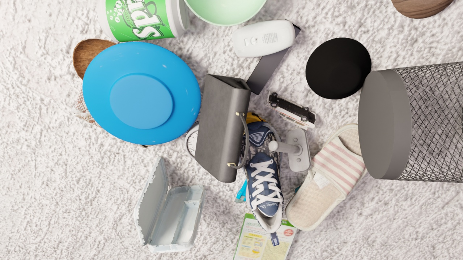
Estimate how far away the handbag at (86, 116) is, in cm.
69.2
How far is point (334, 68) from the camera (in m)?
0.59
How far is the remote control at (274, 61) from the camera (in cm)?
63.7
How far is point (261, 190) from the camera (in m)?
0.63
